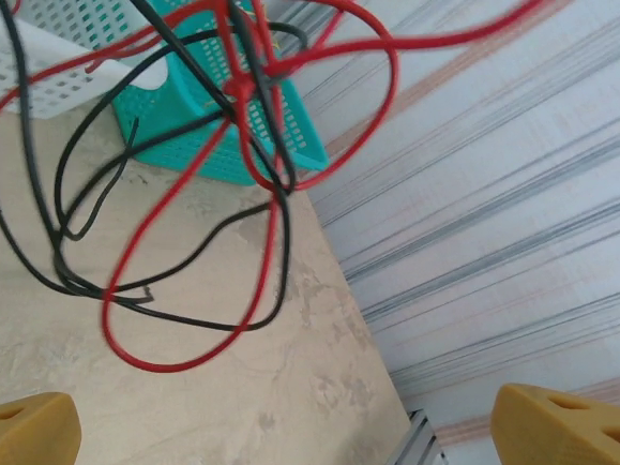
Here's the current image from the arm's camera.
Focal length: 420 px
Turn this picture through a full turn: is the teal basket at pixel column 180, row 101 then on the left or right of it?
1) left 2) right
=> 1
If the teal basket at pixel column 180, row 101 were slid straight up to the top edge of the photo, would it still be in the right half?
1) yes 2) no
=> 2
